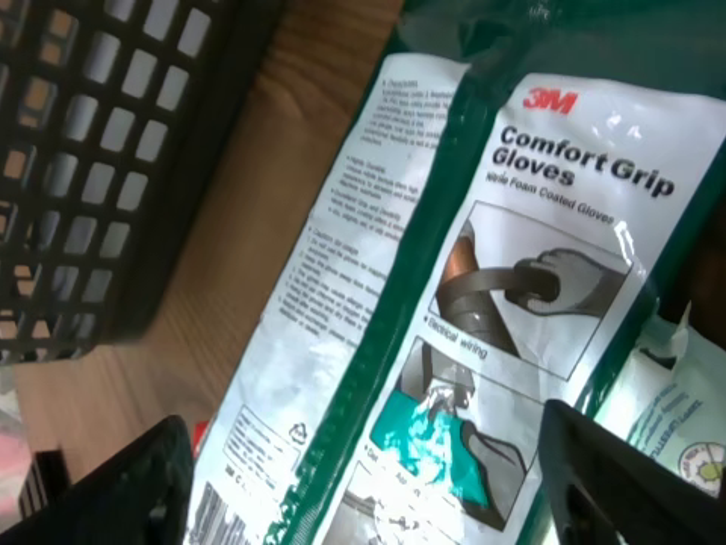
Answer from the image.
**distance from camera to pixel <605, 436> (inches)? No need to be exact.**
3 inches

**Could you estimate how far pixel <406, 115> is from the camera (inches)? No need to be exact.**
7 inches

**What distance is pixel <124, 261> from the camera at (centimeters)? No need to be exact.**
34 centimeters

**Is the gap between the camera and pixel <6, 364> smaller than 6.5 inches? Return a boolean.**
False

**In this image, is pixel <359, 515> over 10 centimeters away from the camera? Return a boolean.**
True

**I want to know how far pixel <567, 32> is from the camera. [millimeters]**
155 millimeters

